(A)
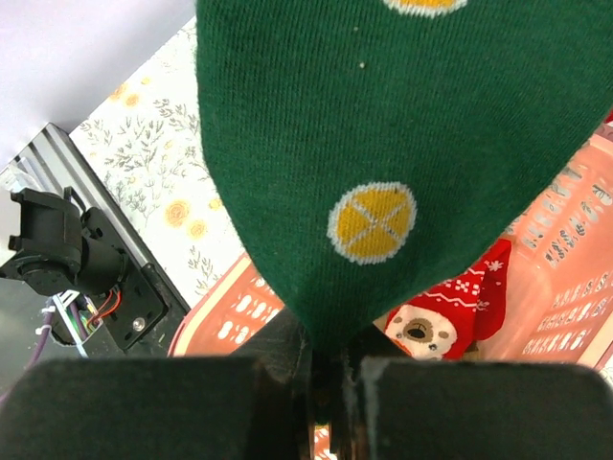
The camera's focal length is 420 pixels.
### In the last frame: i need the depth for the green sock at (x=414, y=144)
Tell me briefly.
Maybe 7.4 cm.

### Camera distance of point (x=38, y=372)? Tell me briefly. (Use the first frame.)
3.5 cm.

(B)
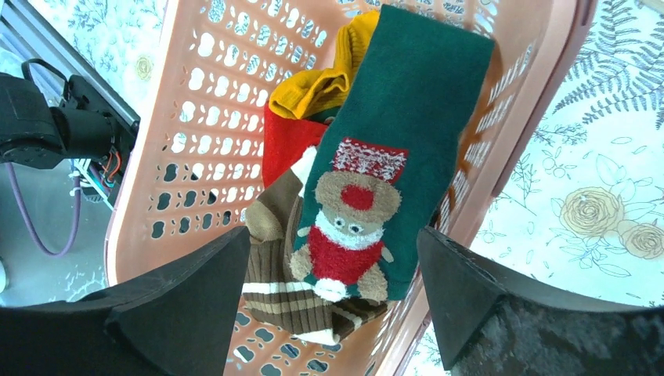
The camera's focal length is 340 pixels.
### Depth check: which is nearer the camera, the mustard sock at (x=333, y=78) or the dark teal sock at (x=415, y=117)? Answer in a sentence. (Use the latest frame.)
The dark teal sock is closer to the camera.

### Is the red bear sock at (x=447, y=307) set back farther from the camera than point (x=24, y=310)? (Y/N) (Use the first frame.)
N

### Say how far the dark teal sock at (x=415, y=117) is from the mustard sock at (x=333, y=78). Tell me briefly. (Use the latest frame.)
~8.4 cm

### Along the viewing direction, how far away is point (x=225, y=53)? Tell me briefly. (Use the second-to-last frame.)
Approximately 6.8 cm.

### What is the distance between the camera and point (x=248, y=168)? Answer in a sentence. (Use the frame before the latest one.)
It's roughly 7.7 cm from the lens.

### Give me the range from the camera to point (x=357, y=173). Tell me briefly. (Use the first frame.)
Close to 7.5 cm.

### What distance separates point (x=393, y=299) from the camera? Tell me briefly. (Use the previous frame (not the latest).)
Close to 8.9 cm.

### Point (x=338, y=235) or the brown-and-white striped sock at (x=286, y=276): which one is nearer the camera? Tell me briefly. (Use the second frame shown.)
Should be point (x=338, y=235).

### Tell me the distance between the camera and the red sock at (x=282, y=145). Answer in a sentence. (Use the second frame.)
It's about 27.1 cm away.

